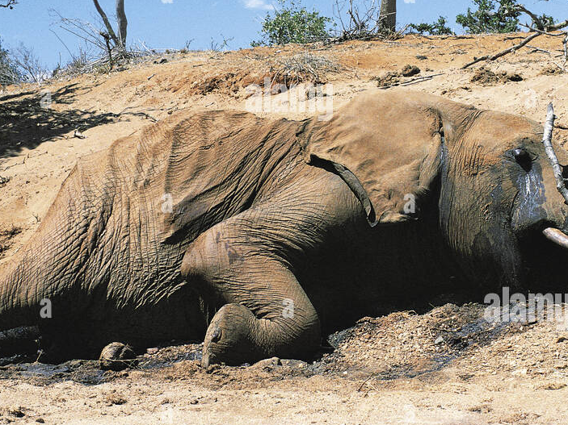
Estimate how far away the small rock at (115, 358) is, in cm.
649.2
